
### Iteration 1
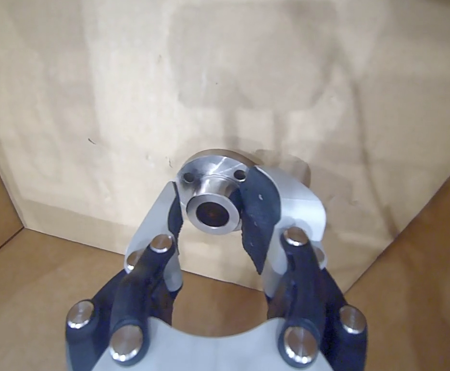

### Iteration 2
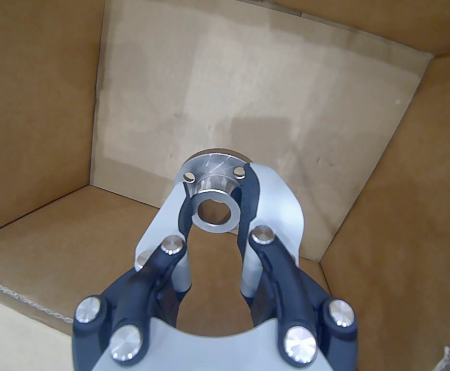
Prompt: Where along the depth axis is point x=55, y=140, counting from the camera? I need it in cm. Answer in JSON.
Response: {"result_cm": 20.1}

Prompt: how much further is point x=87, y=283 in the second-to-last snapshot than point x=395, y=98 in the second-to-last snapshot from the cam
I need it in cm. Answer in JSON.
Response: {"result_cm": 7.9}

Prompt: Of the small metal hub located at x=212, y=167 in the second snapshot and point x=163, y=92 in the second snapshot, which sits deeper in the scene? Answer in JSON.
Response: {"result": "point x=163, y=92 in the second snapshot"}

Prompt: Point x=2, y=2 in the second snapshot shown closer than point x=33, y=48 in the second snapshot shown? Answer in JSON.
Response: {"result": true}

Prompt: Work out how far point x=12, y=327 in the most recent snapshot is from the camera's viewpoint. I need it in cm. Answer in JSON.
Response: {"result_cm": 13.2}

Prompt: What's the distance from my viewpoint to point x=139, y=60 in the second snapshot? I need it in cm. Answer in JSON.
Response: {"result_cm": 21.5}

